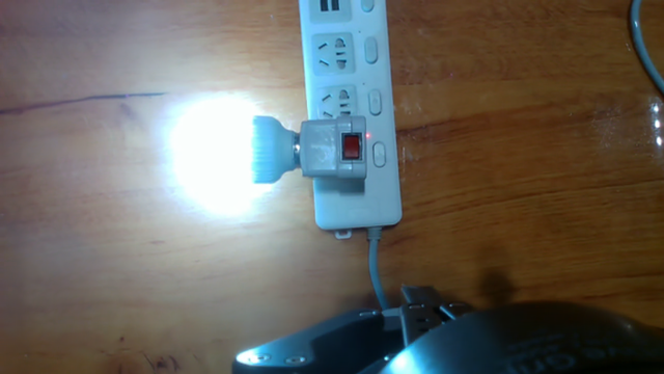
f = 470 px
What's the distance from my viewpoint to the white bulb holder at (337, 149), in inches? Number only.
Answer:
12.4
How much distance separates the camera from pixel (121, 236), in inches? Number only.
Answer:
16.0
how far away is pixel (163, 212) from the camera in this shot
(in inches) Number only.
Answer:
16.0
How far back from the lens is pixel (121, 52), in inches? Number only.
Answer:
16.2
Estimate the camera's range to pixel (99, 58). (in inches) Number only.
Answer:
16.2
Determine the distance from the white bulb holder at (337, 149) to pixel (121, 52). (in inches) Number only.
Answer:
9.1
